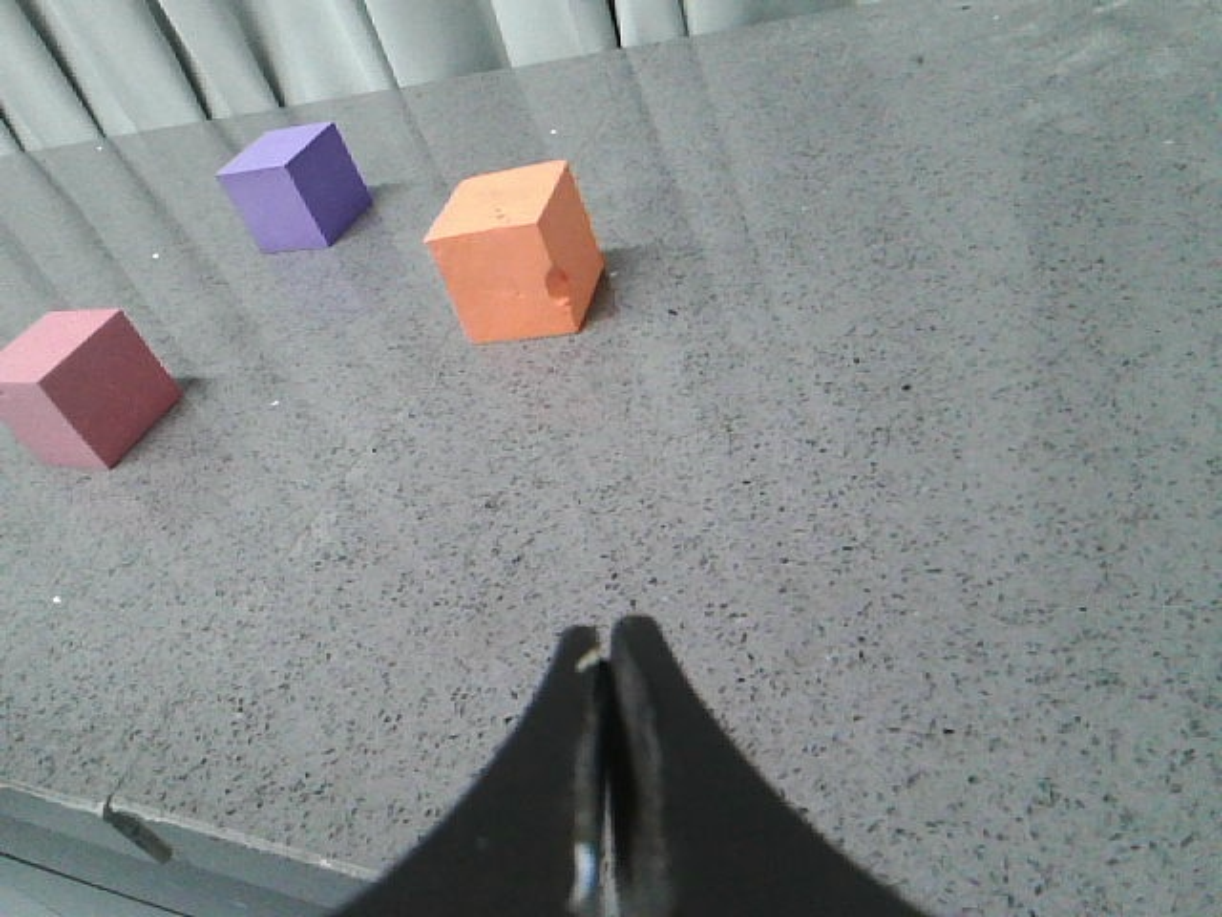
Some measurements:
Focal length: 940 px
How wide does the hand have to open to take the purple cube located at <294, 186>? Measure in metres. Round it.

I'd say 0.08 metres.

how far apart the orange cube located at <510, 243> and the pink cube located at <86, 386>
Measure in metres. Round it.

approx 0.23 metres

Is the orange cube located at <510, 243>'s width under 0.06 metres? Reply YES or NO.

NO

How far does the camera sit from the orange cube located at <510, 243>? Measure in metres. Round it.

Somewhere near 0.43 metres.

